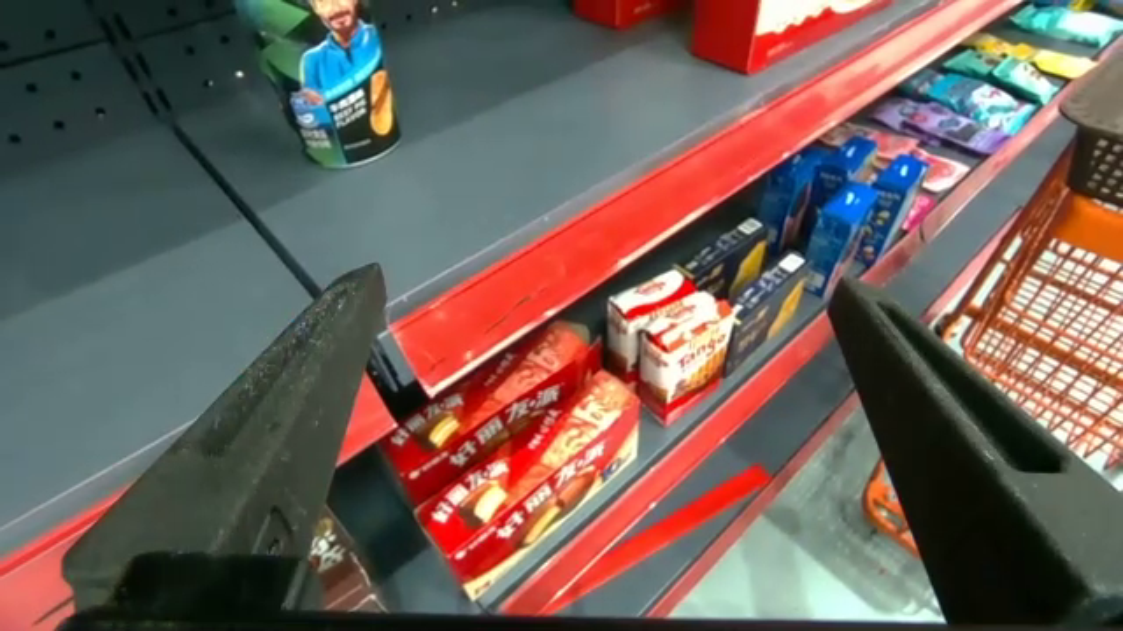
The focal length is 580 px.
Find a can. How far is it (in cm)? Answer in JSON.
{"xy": [318, 41], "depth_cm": 29.5}
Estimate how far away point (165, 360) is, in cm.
24.9
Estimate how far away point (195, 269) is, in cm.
29.3
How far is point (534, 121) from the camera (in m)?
0.371
